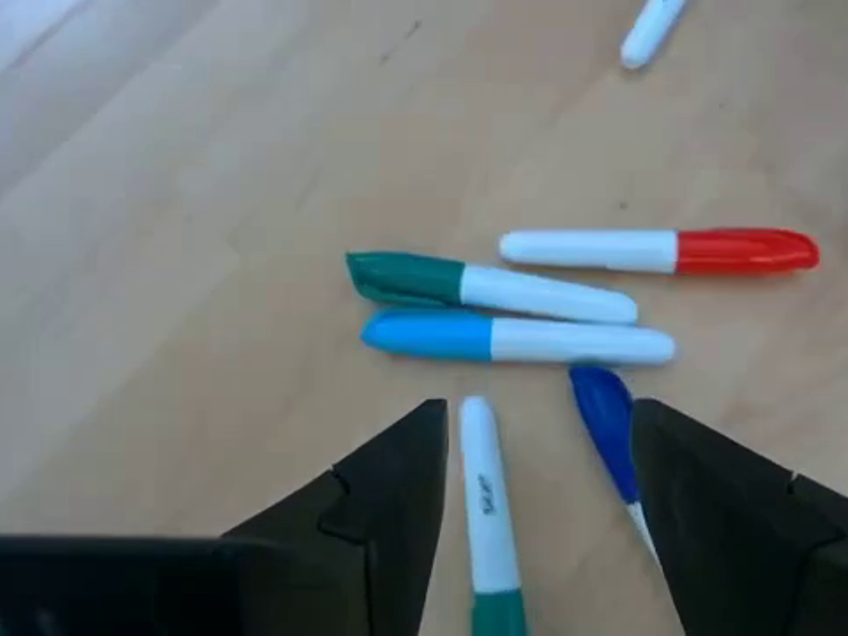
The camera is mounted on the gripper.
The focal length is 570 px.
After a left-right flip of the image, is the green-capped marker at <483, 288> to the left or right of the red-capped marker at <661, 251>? right
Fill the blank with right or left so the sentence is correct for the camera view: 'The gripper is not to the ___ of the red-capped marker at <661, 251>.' right
